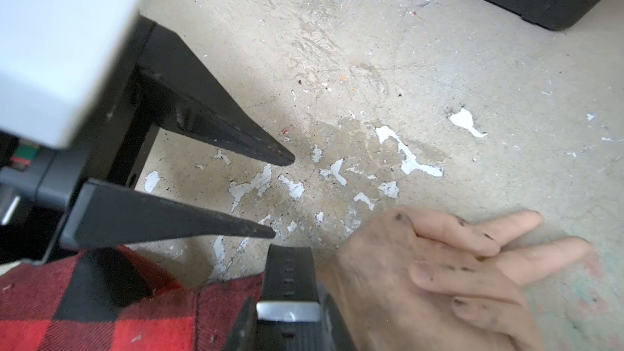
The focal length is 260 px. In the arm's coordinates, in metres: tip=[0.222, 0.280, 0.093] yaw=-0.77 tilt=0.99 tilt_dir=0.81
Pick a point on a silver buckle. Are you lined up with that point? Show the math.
Silver buckle: at (287, 311)
Where the gripper would land if lowered vertically: (286, 310)
Offset right in the picture ≈ 0.001 m
Offset up in the picture ≈ -0.001 m
Picture right, in the arm's axes = (cos(yaw), sin(yaw)) = (cos(-0.77), sin(-0.77)) = (0.718, -0.696)
Picture up, in the arm's axes = (-sin(yaw), cos(yaw)) = (0.696, 0.718)
Move = offset right · picture right + offset up · picture up = 0.001 · (0.718, -0.696) + (-0.001) · (0.696, 0.718) = (0.000, -0.001) m
Goal = tip + move = (0.222, 0.280) + (0.000, -0.001) = (0.222, 0.279) m
Distance to move = √(0.000² + (-0.001)²) = 0.001 m
Lined up (within 0.02 m)? 0.001 < 0.02, so yes
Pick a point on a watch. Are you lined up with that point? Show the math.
Watch: at (289, 280)
Where the gripper would land if lowered vertically: (286, 310)
Offset right in the picture ≈ 0.001 m
Offset up in the picture ≈ 0.009 m
Picture right, in the arm's axes = (cos(yaw), sin(yaw)) = (cos(-0.77), sin(-0.77)) = (0.718, -0.696)
Picture up, in the arm's axes = (-sin(yaw), cos(yaw)) = (0.696, 0.718)
Move = offset right · picture right + offset up · picture up = 0.001 · (0.718, -0.696) + 0.009 · (0.696, 0.718) = (0.007, 0.006) m
Goal = tip + move = (0.222, 0.280) + (0.007, 0.006) = (0.229, 0.286) m
Distance to move = √(0.007² + 0.006²) = 0.009 m
Lined up (within 0.02 m)? 0.009 < 0.02, so yes
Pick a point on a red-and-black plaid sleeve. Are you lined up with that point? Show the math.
Red-and-black plaid sleeve: at (79, 331)
Where the gripper would land if lowered vertically: (286, 310)
Offset right in the picture ≈ -0.085 m
Offset up in the picture ≈ -0.007 m
Picture right, in the arm's axes = (cos(yaw), sin(yaw)) = (cos(-0.77), sin(-0.77)) = (0.718, -0.696)
Picture up, in the arm's axes = (-sin(yaw), cos(yaw)) = (0.696, 0.718)
Move = offset right · picture right + offset up · picture up = -0.085 · (0.718, -0.696) + (-0.007) · (0.696, 0.718) = (-0.066, 0.054) m
Goal = tip + move = (0.222, 0.280) + (-0.066, 0.054) = (0.156, 0.334) m
Distance to move = √((-0.066)² + 0.054²) = 0.085 m
Lined up (within 0.02 m)? 0.085 ≥ 0.02, so no
